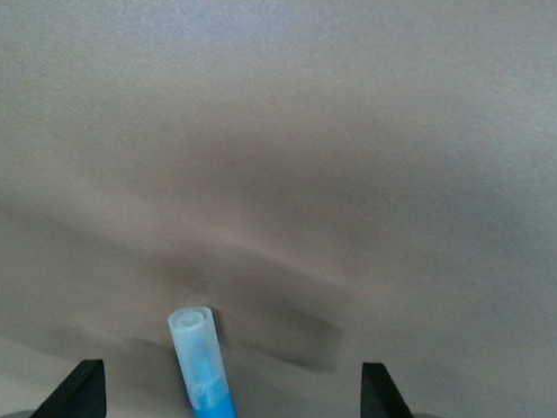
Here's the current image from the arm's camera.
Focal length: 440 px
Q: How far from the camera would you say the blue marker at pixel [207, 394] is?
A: Approximately 15.9 centimetres.
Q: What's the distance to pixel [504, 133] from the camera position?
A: Looks like 13.4 centimetres.
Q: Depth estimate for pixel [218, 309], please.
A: Approximately 15.6 centimetres.
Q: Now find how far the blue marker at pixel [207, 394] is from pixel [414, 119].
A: It comes to 12.0 centimetres.
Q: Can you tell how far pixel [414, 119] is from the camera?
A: About 13.3 centimetres from the camera.
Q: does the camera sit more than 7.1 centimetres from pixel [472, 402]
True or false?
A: true
